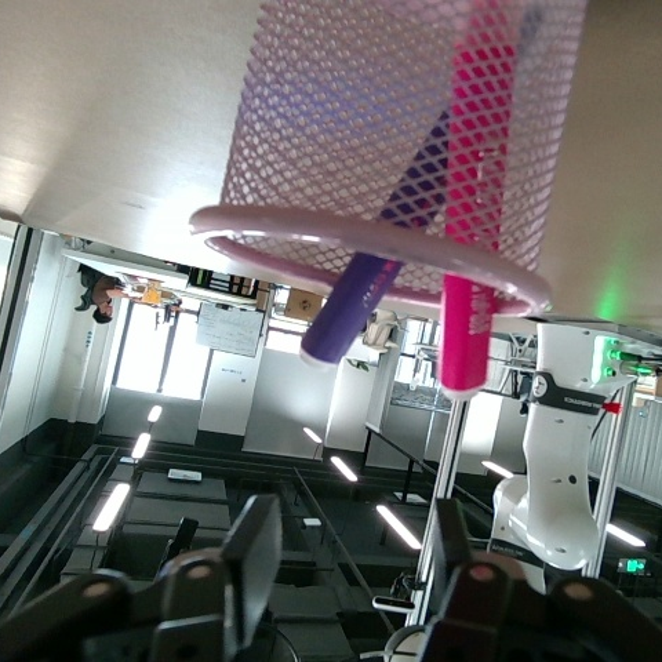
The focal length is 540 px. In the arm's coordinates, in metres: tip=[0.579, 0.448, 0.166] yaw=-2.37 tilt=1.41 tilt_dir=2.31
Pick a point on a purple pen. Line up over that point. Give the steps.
Purple pen: pixel (349, 311)
Going straight down, the gripper lands at: (405, 295)
Gap right in the picture ≈ -0.013 m
Gap up in the picture ≈ 0.042 m (measured parallel to the ground, though from here the point appears below the landing spot)
Picture right, in the arm's axes = (cos(yaw), sin(yaw)) = (cos(-2.37), sin(-2.37)) = (-0.717, -0.697)
Picture up, in the arm's axes = (-sin(yaw), cos(yaw)) = (0.697, -0.717)
Move = gap right × picture right + gap up × picture up = -0.013 × (-0.717, -0.697) + 0.042 × (0.697, -0.717) = (0.039, -0.021) m
New position = tip + move = (0.579, 0.448) + (0.039, -0.021) = (0.618, 0.427) m
Length of the move = √(0.039² + (-0.021)²) = 0.044 m
Already lined up (within 0.02 m)? 0.044 ≥ 0.02, so no
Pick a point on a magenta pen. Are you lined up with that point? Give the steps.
Magenta pen: pixel (466, 331)
Going straight down, the gripper lands at: (405, 295)
Gap right in the picture ≈ 0.017 m
Gap up in the picture ≈ 0.033 m (measured parallel to the ground, though from here the point appears below the landing spot)
Picture right, in the arm's axes = (cos(yaw), sin(yaw)) = (cos(-2.37), sin(-2.37)) = (-0.717, -0.697)
Picture up, in the arm's axes = (-sin(yaw), cos(yaw)) = (0.697, -0.717)
Move = gap right × picture right + gap up × picture up = 0.017 × (-0.717, -0.697) + 0.033 × (0.697, -0.717) = (0.011, -0.036) m
New position = tip + move = (0.579, 0.448) + (0.011, -0.036) = (0.590, 0.412) m
Length of the move = √(0.011² + (-0.036)²) = 0.038 m
Lined up (within 0.02 m)? 0.038 ≥ 0.02, so no
